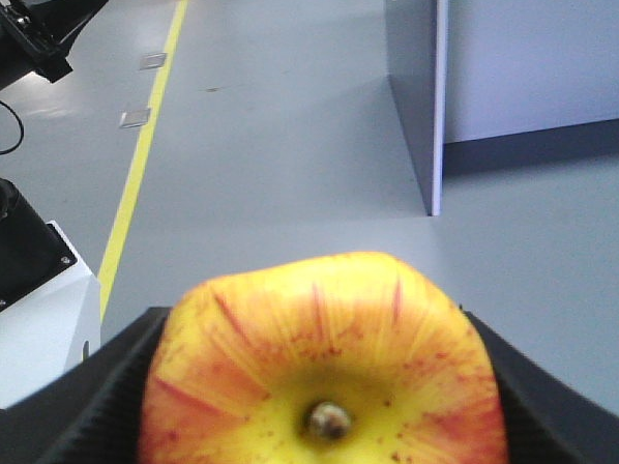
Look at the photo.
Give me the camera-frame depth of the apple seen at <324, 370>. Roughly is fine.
0.09 m.
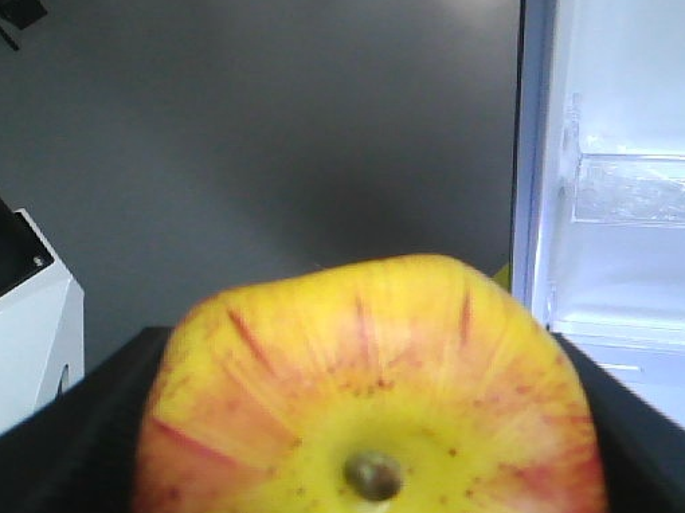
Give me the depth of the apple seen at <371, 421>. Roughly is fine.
0.09 m.
